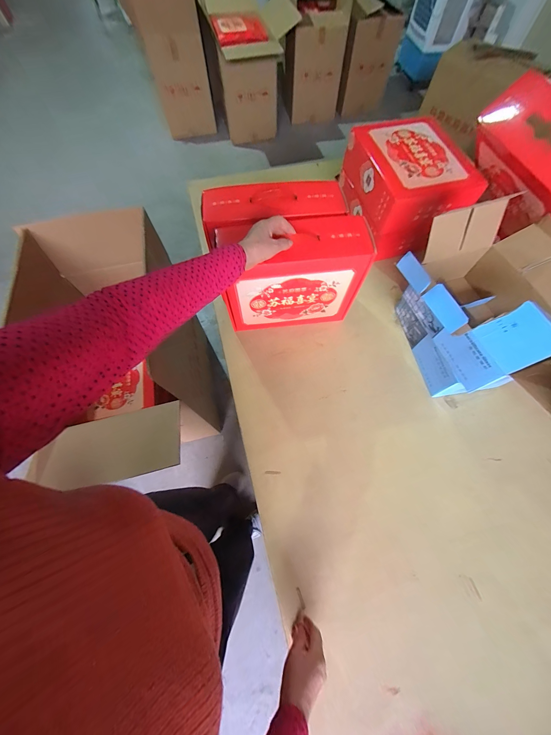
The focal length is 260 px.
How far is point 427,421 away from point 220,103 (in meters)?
2.651

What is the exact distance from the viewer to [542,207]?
22.94 inches

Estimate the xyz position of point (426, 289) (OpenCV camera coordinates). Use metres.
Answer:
(0.293, -0.152, 0.508)

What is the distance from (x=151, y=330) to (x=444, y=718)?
0.839 meters

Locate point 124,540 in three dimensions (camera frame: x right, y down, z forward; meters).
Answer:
(-0.137, 0.157, 0.237)

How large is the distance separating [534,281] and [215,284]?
69.5 cm

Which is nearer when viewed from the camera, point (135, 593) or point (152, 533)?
point (135, 593)

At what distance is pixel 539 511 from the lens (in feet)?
1.979

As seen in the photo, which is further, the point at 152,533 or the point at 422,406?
the point at 422,406

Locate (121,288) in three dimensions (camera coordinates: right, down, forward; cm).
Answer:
(-19.4, -9.9, 32.8)

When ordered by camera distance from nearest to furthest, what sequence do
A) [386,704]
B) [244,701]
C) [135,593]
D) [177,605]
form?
[135,593] → [177,605] → [386,704] → [244,701]

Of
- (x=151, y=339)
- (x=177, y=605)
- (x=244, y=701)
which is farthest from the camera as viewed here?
(x=244, y=701)

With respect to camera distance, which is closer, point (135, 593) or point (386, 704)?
point (135, 593)

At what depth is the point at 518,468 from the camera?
2.083 ft

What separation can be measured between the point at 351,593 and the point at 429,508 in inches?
9.94

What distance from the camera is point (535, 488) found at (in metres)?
0.616

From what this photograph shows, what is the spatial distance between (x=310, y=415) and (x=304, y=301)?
0.298 meters

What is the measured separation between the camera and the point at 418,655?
1.649 ft

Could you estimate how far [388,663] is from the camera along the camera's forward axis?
0.502m

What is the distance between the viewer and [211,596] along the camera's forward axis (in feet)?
1.215

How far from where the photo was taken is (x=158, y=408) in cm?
78.1

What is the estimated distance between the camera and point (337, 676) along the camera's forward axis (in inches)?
19.48

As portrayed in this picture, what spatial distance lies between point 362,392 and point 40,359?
2.131 ft
